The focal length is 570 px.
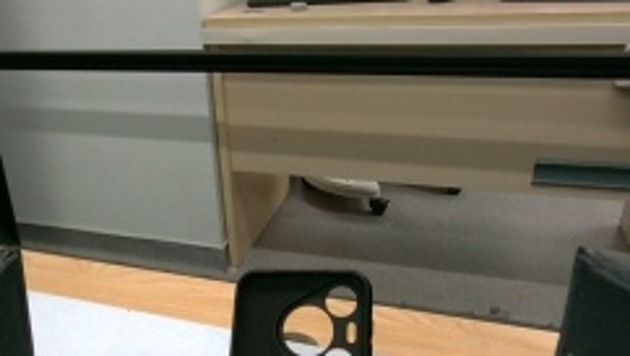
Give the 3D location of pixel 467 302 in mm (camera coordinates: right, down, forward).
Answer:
(411, 344, 1581)

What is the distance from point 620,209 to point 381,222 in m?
0.834

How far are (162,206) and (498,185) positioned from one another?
95.4 cm

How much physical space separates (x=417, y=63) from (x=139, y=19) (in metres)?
0.788

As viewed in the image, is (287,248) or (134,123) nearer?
(134,123)

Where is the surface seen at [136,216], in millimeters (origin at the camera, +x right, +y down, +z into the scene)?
(-571, 124, 1755)

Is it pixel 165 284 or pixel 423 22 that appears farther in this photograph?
pixel 423 22

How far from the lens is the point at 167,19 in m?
1.456

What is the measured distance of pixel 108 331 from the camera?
459mm

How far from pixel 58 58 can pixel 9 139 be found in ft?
2.276

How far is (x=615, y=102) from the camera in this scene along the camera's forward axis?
51.81 inches

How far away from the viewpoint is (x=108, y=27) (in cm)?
150.2

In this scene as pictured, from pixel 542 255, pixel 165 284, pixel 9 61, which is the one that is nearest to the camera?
pixel 165 284

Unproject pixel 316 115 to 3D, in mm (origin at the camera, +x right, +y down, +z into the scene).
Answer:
(-1, -160, 1511)

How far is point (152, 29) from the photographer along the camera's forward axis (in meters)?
1.477

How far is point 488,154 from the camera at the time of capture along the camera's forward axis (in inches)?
56.54

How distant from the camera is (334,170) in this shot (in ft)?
5.129

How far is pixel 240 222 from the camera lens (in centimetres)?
175.2

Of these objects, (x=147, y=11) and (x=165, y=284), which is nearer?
(x=165, y=284)

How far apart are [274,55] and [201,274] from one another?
84.4 cm

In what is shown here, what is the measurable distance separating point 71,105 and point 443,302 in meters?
1.224

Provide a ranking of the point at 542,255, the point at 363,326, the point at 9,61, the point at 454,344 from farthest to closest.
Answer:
the point at 542,255, the point at 9,61, the point at 454,344, the point at 363,326

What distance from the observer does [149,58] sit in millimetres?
1181
